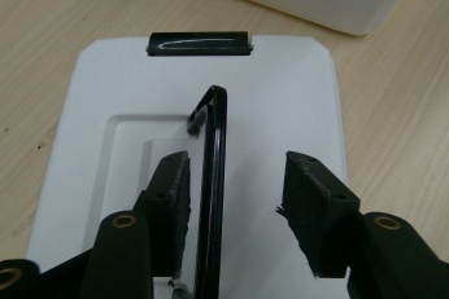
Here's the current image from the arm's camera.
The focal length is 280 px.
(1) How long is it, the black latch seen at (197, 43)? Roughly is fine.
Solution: About 68 millimeters.
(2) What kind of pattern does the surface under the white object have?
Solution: It has a light wood-grain pattern.
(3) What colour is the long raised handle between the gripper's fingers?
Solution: The handle is a glossy black.
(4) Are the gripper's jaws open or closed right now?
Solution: They are open.
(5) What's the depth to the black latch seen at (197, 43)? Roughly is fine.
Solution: Estimated at 185 millimeters.
